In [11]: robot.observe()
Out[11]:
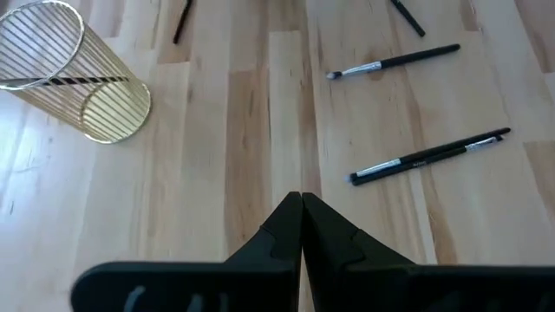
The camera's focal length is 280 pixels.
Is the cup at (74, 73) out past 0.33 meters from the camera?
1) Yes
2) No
2) No

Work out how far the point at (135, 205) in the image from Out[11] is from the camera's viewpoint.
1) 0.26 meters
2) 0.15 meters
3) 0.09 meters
1) 0.26 meters

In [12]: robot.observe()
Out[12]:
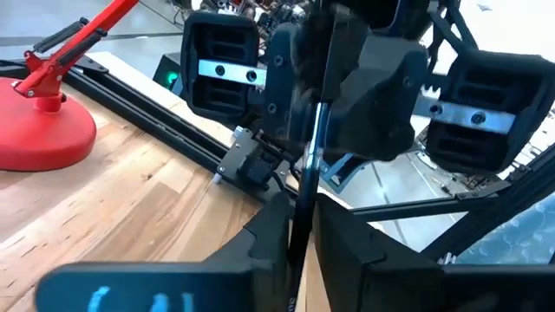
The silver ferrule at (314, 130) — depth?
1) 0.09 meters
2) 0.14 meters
1) 0.09 meters

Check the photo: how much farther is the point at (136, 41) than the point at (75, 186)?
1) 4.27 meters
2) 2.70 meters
2) 2.70 meters

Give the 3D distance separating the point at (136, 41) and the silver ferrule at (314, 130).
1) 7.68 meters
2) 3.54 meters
2) 3.54 meters

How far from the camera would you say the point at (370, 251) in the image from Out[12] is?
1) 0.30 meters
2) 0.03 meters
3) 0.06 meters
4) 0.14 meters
3) 0.06 meters

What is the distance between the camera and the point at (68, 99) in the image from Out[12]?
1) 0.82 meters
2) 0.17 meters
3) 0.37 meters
3) 0.37 meters

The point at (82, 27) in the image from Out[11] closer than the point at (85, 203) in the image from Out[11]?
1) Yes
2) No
1) Yes

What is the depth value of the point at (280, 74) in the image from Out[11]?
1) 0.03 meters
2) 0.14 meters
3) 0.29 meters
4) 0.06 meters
3) 0.29 meters

